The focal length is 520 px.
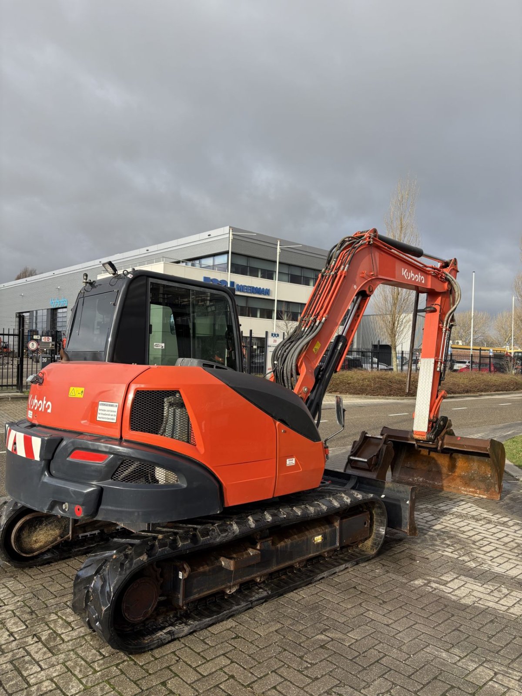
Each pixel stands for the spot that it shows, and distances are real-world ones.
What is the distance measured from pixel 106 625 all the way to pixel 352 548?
8.70ft

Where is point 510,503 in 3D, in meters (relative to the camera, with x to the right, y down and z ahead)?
(3.34, 2.08, 6.99)

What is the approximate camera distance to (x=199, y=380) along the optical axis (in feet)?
12.1

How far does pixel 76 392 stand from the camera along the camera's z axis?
3.74 metres

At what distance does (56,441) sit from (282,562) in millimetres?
1986

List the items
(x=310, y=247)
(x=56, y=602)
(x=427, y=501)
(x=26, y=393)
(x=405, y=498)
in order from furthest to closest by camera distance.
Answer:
(x=310, y=247), (x=26, y=393), (x=427, y=501), (x=405, y=498), (x=56, y=602)

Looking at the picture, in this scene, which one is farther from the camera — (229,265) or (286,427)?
(229,265)

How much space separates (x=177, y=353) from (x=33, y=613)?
2.21m

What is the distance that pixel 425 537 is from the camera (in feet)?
18.4

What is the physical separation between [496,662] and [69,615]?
114 inches

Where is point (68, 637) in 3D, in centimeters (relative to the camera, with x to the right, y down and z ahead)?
(-128, 193, 349)

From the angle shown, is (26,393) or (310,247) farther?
(310,247)

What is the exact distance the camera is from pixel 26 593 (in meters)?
4.09

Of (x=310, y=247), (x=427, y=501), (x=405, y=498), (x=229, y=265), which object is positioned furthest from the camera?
(x=310, y=247)

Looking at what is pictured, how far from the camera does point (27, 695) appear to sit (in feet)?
9.43

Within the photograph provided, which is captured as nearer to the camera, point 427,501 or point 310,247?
point 427,501

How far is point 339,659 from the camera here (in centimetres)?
326

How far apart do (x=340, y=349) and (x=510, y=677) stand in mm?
3065

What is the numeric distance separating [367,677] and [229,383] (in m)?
2.03

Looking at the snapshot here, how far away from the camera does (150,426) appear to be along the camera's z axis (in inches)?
138

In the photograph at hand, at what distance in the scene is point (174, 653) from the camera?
10.9ft

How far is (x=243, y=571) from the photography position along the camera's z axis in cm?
388

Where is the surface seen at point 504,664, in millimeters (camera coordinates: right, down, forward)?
(1522, 1978, 3268)
